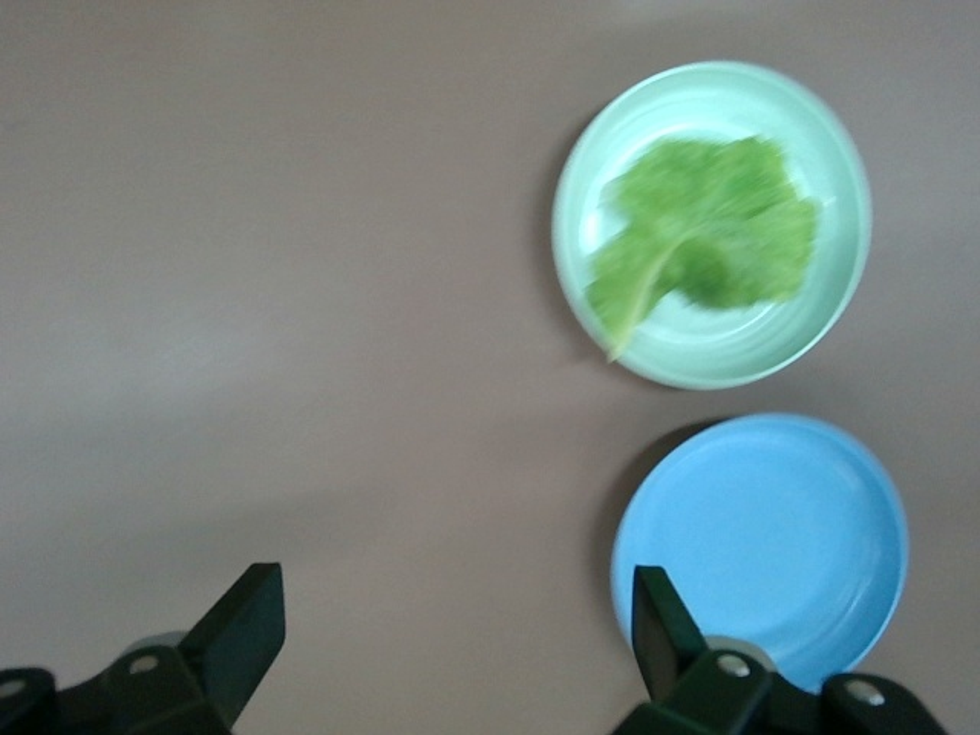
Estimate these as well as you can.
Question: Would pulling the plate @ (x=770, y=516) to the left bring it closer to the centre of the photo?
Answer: yes

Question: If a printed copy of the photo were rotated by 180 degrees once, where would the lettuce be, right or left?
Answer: left

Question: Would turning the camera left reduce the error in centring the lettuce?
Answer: no

